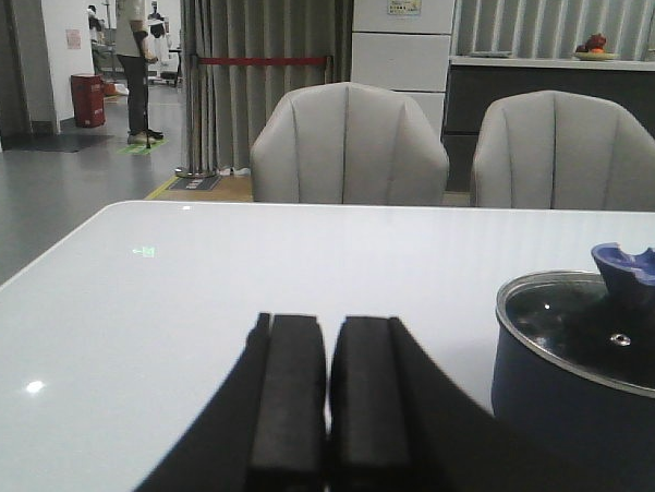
Between the spot at pixel [240, 299] and the spot at pixel [366, 39], which is further from where the shot was taken?
Answer:
The farther one is the spot at pixel [366, 39].
Would you say the spot at pixel [93, 247] or the spot at pixel [438, 213] is farther from the camera?
Answer:
The spot at pixel [438, 213], it's more distant.
Give me the depth of the spot at pixel [471, 343].
Answer:
I'd say 0.507 meters.
Work out whether the spot at pixel [434, 23] or the spot at pixel [516, 215] is the more distant one.
Answer:
The spot at pixel [434, 23] is the more distant one.
need distance the spot at pixel [434, 23] to the spot at pixel [471, 343]
Answer:
The distance is about 2.694 meters.
